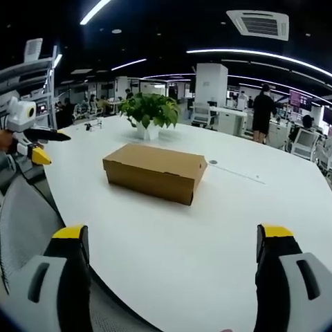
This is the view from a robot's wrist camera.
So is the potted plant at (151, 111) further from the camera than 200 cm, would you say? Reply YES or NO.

NO.

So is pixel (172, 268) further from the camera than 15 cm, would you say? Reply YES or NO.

YES.

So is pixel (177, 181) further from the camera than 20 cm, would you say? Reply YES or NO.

YES.

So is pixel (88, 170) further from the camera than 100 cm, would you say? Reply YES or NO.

NO.

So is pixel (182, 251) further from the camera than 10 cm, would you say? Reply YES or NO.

YES.

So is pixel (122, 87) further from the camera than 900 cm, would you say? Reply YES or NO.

NO.

